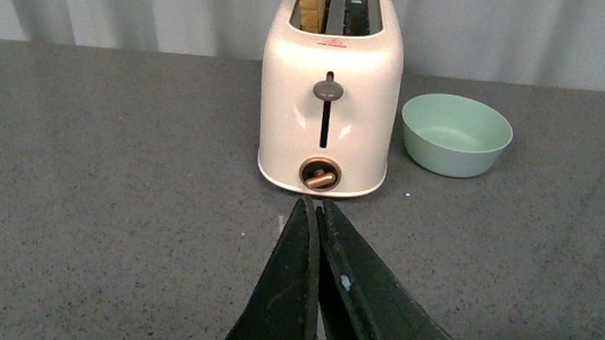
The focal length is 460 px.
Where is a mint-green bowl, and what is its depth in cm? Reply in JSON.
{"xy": [456, 133], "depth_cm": 55.8}
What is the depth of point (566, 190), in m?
0.479
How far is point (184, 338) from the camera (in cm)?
32.7
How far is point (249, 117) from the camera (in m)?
0.592
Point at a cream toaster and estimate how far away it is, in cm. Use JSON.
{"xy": [329, 107], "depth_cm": 37.4}
